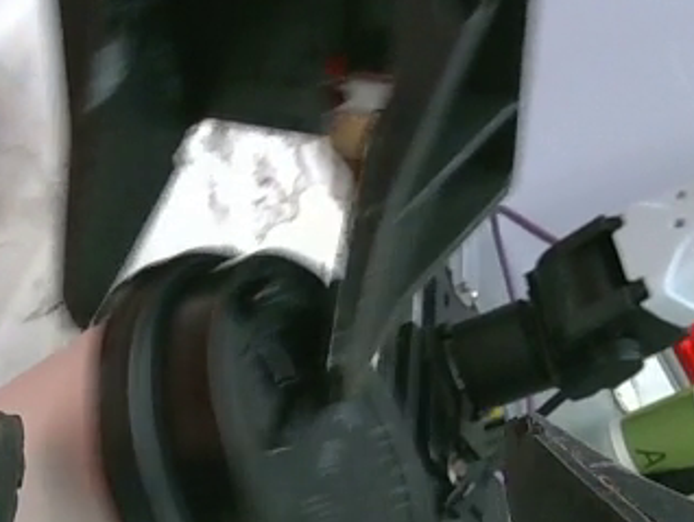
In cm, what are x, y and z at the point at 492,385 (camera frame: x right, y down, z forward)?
(9.2, 8.0, 55.0)

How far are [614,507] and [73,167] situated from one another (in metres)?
0.153

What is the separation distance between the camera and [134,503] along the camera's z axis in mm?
140

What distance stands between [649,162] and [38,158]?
62.6 centimetres

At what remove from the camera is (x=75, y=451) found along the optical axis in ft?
0.489

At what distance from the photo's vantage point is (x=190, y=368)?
0.150m

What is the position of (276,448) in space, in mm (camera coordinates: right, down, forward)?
(-13, 35, 155)

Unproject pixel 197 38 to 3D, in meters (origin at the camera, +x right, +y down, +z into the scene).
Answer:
(-0.039, -0.057, 0.222)

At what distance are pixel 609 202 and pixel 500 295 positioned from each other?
0.158 meters

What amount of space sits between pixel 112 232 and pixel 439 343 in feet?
1.236

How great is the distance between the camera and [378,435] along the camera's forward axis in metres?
0.193

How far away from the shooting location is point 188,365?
151 mm

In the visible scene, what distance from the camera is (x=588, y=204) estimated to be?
0.837m

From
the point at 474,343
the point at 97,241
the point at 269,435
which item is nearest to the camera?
the point at 269,435

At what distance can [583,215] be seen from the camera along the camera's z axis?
845 millimetres

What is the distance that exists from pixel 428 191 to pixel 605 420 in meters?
0.809

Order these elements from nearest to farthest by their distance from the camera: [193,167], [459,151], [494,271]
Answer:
[459,151] < [193,167] < [494,271]

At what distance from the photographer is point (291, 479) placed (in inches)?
6.09

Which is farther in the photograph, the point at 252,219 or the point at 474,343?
the point at 474,343

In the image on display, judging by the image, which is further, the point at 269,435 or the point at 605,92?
the point at 605,92

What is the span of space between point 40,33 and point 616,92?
55.9 centimetres

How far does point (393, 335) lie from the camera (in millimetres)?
545

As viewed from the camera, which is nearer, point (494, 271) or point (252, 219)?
point (252, 219)
